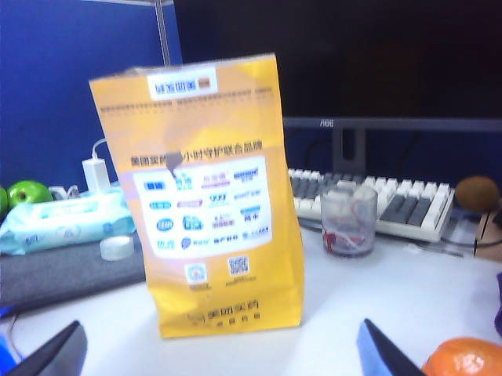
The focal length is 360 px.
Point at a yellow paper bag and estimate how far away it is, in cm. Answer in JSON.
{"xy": [212, 196], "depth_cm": 31.0}
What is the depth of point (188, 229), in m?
0.320
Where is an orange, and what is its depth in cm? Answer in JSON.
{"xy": [463, 356], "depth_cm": 24.4}
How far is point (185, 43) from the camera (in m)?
0.696
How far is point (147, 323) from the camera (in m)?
0.413
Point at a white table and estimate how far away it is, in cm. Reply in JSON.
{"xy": [369, 298], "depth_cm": 42.3}
